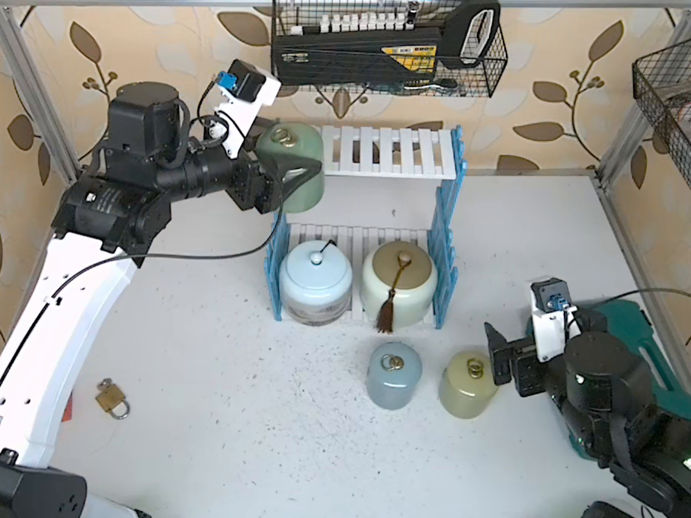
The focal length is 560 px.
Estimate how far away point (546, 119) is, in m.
1.14
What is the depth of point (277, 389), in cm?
92.1
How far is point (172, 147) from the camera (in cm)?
53.6
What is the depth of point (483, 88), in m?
0.91
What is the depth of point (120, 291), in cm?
49.2
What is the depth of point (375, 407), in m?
0.90
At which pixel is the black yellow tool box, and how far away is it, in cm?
(339, 55), 84.3 cm
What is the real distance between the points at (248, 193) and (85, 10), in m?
0.61
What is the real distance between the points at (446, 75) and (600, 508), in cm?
66.3
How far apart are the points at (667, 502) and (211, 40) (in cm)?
92.4
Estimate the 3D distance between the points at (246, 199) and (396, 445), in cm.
49.9
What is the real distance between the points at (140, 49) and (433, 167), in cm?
58.0
